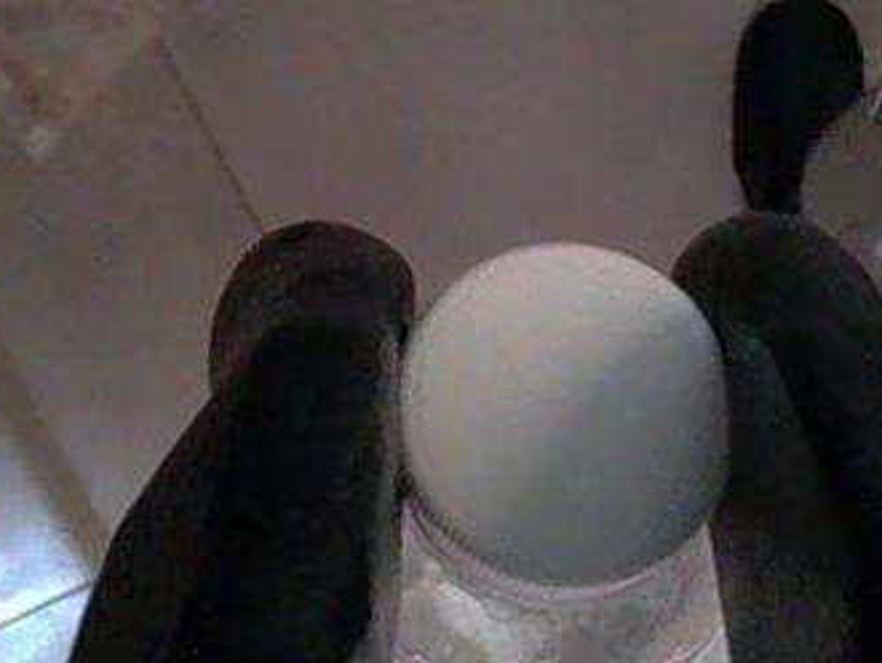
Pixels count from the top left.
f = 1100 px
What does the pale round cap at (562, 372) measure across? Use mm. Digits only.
24

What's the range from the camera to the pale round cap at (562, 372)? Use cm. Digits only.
8.2

